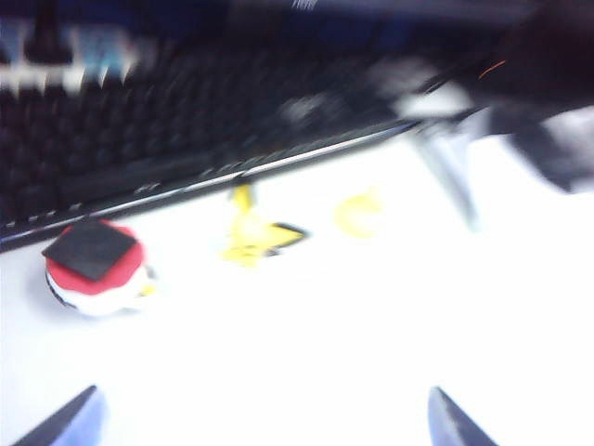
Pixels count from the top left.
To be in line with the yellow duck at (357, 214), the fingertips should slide six centimetres to the right.
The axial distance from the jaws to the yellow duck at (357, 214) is twenty-eight centimetres.
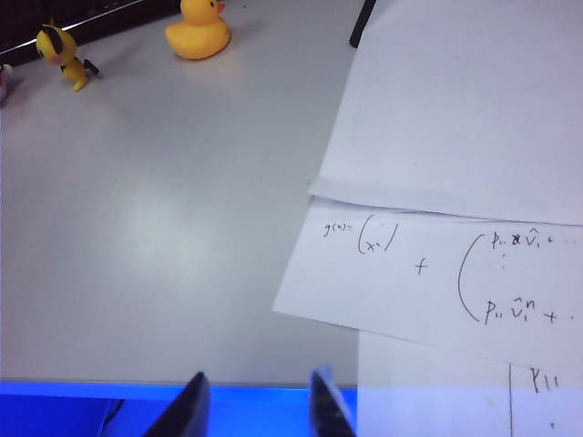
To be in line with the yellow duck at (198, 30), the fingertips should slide seven centimetres to the left.
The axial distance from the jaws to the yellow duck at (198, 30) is twenty-eight centimetres.
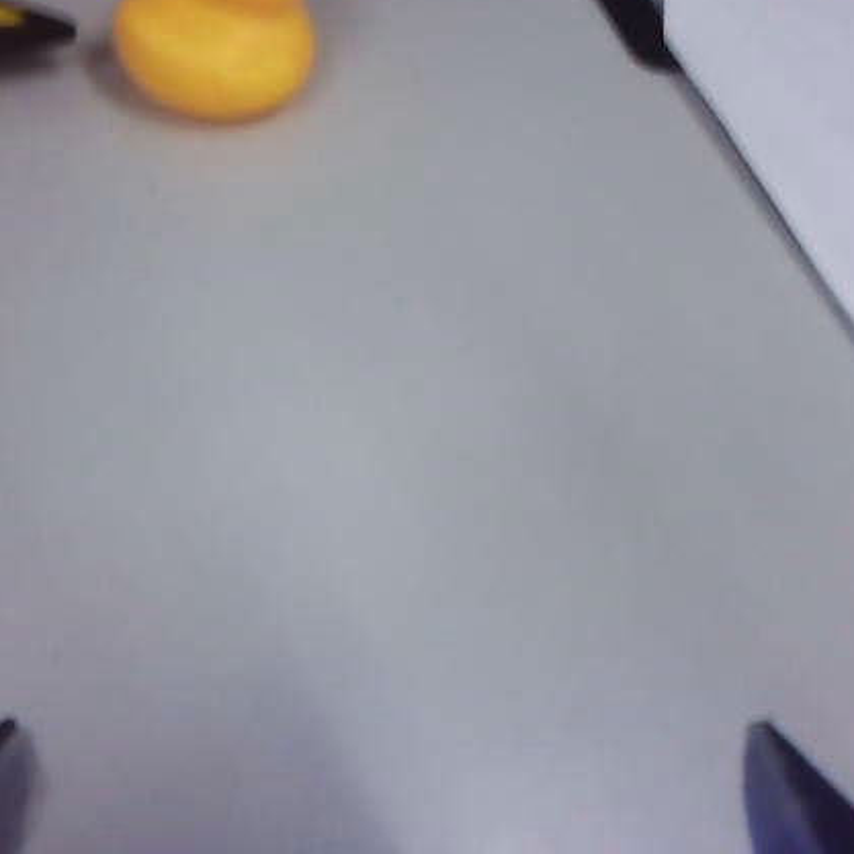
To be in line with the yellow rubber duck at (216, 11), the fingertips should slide five centimetres to the left.
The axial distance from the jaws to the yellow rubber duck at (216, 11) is sixteen centimetres.
